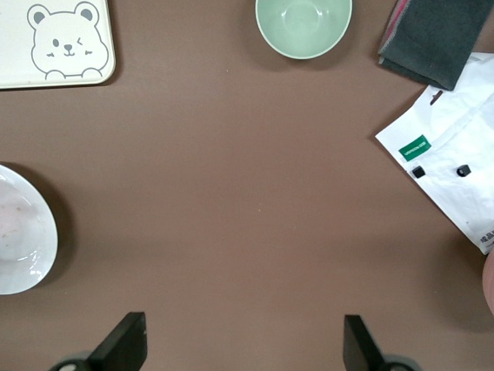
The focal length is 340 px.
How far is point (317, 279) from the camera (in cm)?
56.3
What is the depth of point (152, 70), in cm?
49.3
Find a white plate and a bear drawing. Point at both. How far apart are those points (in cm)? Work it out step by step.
White plate: at (23, 231), depth ≈ 55.6 cm
Bear drawing: at (70, 48), depth ≈ 48.8 cm
Offset in the image plane ≈ 29.9 cm
Depth offset = 55.6 - 48.8 = 6.8 cm
Total distance = √(offset in the image plane² + depth offset²) = √(29.9² + 6.8²) = 30.7 cm
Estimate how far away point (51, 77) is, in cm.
49.9
